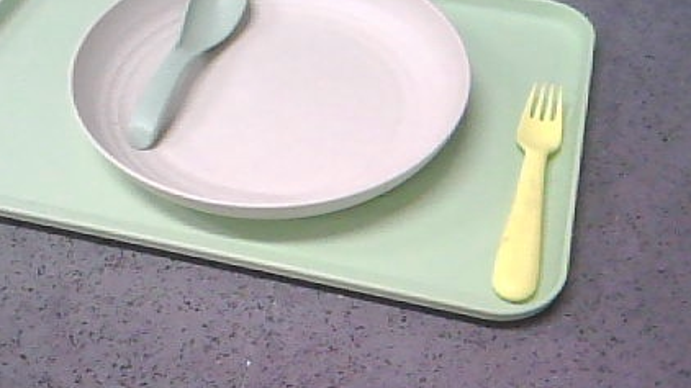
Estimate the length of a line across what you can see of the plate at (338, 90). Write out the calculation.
Actual size ≈ 22.2 cm
Edges: (71, 86), (469, 86)
Size in the image = 469 − 71 = 398 px
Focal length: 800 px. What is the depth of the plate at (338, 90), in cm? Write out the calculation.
Distance = focal length × actual size / size in the image = 800 × 22.2 / 398 = 44.6 cm
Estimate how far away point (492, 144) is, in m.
0.47
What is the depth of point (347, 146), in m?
0.46
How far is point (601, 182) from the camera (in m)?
0.45
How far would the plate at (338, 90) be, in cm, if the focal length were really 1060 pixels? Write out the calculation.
Distance = focal length × actual size / size in the image = 1060 × 22.2 / 398 = 59.1 cm
